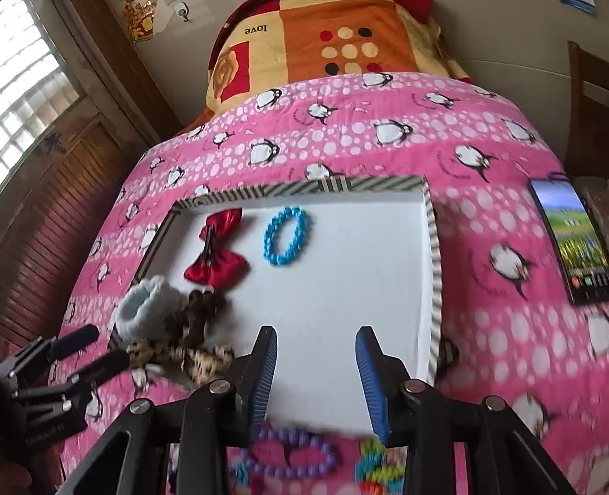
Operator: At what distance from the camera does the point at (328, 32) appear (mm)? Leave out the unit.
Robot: 433
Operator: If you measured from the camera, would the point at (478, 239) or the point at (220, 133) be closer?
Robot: point at (478, 239)
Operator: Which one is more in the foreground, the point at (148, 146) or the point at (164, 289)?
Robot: point at (164, 289)
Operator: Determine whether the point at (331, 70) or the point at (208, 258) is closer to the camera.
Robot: point at (208, 258)
